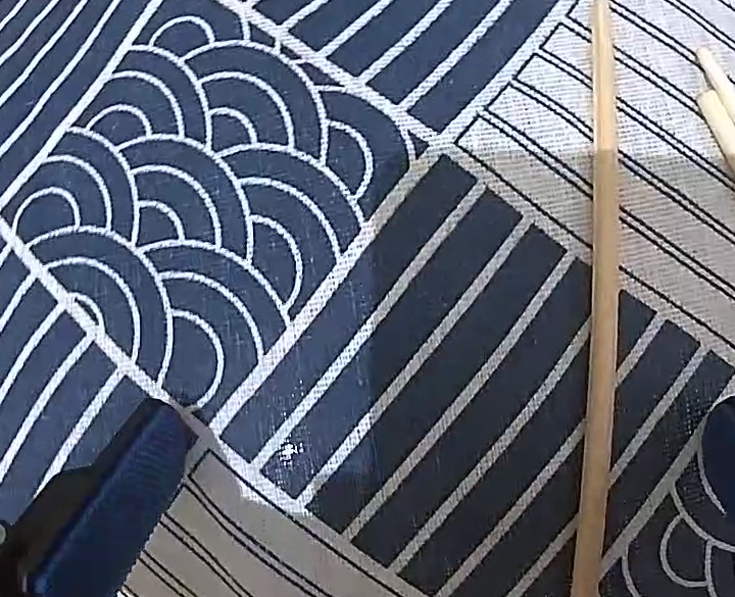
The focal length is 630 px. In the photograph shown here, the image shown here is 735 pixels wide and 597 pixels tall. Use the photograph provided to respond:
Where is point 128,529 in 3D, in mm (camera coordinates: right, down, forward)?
(-39, 37, 91)

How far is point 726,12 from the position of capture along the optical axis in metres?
0.116

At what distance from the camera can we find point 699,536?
0.344ft

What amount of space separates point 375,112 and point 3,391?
0.103 m

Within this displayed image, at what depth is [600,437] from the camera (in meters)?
0.109

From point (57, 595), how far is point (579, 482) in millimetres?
90

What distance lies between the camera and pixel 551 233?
11.5cm

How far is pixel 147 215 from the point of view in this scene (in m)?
0.125

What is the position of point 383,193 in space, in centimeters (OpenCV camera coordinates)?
(0.3, -2.0, 12.0)

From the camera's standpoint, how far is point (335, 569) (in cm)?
11.3

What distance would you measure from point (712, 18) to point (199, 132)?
4.61 inches

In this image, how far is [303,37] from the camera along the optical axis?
0.126 metres

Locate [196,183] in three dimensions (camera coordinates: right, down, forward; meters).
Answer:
(-0.035, -0.023, 0.125)

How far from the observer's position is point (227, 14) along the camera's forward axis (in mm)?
129

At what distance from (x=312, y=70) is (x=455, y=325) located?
0.060m

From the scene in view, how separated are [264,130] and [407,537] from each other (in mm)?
85

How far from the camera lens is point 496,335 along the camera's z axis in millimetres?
114

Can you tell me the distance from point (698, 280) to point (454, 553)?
0.071 meters
